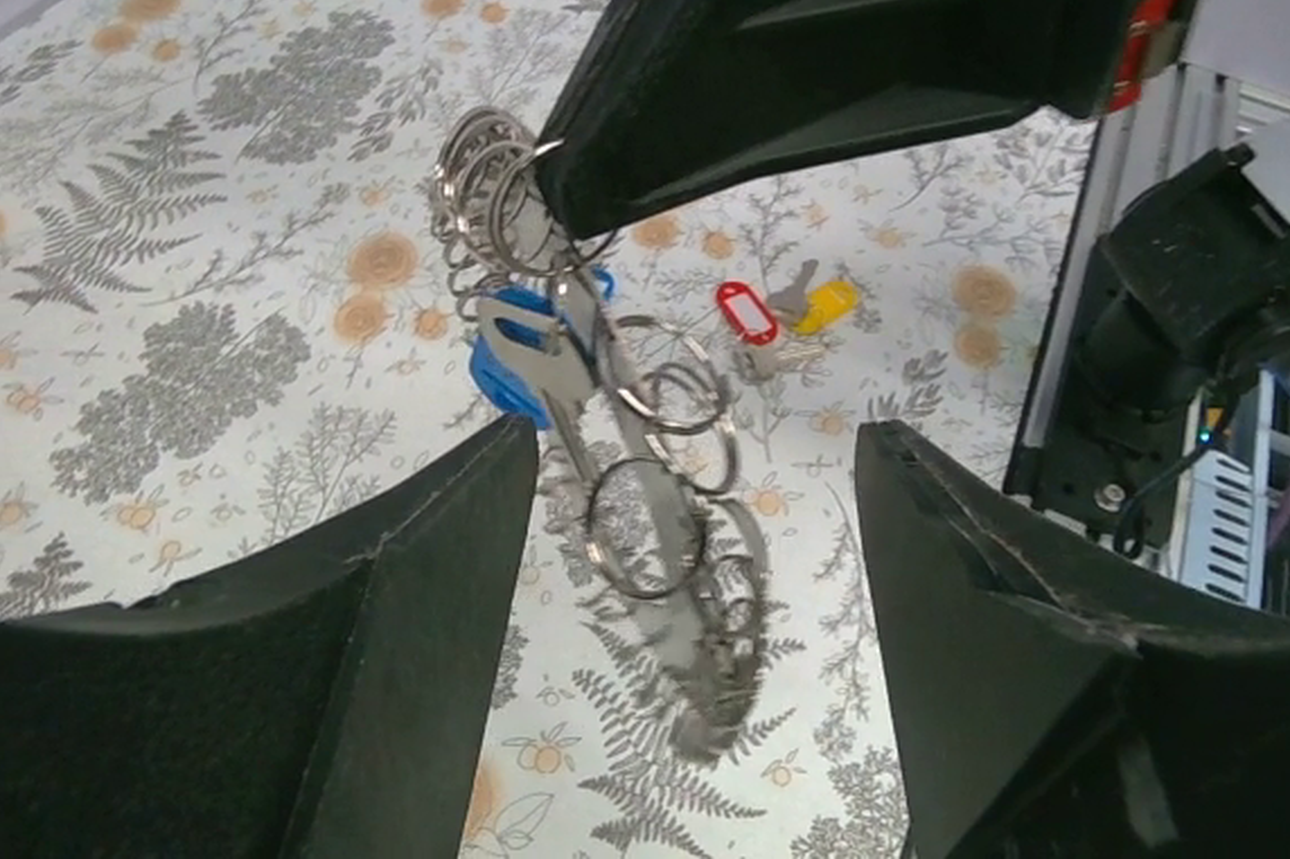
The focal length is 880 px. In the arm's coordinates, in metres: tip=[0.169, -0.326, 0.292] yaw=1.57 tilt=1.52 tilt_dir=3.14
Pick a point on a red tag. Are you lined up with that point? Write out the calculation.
Red tag: at (749, 319)
Spot straight below the gripper: (644, 761)
Gap right in the picture ~ 0.048 m
Gap up in the picture ~ 0.229 m
Picture right, in the arm's axes = (cos(yaw), sin(yaw)) = (cos(1.57), sin(1.57)) = (0.001, 1.000)
Picture up, in the arm's axes = (-sin(yaw), cos(yaw)) = (-1.000, 0.001)
Move = gap right * picture right + gap up * picture up = 0.048 * (0.001, 1.000) + 0.229 * (-1.000, 0.001) = (-0.229, 0.048) m
Goal = tip + move = (0.169, -0.326) + (-0.229, 0.048) = (-0.060, -0.278) m
Distance to move = sqrt((-0.229)**2 + 0.048**2) = 0.234 m
Lined up (within 0.02 m)? 0.234 >= 0.02, so no
